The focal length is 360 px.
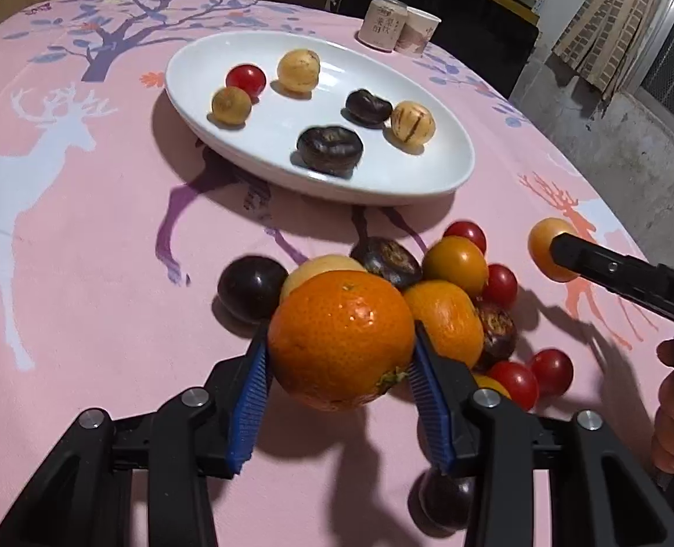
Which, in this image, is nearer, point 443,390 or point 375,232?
point 443,390

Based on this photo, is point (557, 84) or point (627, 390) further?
point (557, 84)

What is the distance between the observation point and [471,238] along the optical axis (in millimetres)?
208

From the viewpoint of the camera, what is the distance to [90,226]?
0.499 feet

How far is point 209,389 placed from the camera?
0.082 metres

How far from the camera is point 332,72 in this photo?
332mm

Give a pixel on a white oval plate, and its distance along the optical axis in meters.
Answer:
[276, 139], 0.234 meters

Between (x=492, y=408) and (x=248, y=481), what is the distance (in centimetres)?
9.4

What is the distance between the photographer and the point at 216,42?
0.259 meters

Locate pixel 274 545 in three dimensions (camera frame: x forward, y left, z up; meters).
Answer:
(0.101, 0.023, -0.100)

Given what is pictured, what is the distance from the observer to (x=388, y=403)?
0.502 ft

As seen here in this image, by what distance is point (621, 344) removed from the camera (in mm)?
235

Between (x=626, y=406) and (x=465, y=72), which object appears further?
(x=465, y=72)

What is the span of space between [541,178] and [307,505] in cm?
42.0

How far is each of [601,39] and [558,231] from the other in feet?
5.070

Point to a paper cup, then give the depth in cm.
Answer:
(421, 29), 48.5 cm

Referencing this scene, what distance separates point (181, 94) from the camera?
20.0 cm

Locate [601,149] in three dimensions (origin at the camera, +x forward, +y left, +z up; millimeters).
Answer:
(1174, -1157, 511)

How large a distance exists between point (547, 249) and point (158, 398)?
209mm

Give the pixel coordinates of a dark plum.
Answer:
[252,287]

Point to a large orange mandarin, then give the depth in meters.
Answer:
(341, 339), 0.095 meters
